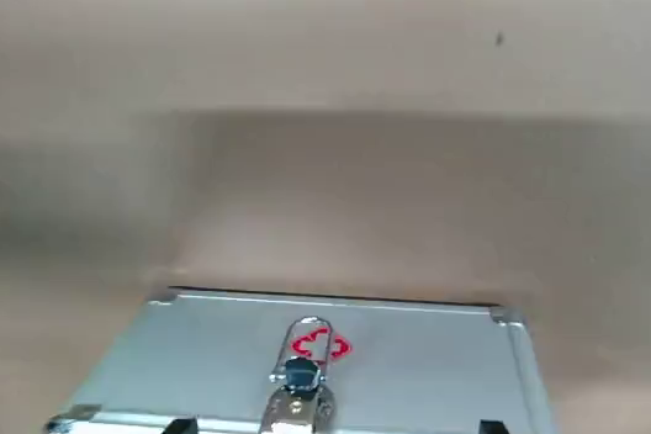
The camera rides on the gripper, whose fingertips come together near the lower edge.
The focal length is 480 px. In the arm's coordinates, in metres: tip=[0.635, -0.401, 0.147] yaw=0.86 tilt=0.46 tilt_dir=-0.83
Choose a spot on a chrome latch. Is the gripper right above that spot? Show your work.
Chrome latch: at (300, 408)
Going straight down, the gripper lands at: (371, 216)
Offset right in the image ≈ -0.027 m
Offset up in the image ≈ -0.046 m
Image right, in the arm's axes = (cos(yaw), sin(yaw)) = (cos(0.86), sin(0.86)) = (0.652, 0.758)
Image up, in the arm's axes = (-sin(yaw), cos(yaw)) = (-0.758, 0.652)
Move = offset right × image right + offset up × image up = -0.027 × (0.652, 0.758) + (-0.046) × (-0.758, 0.652) = (0.017, -0.050) m
Target = tip + move = (0.635, -0.401) + (0.017, -0.050) = (0.652, -0.451) m
Length of the move = √(0.017² + (-0.050)²) = 0.053 m
Lined up (within 0.02 m)? 0.053 ≥ 0.02, so no
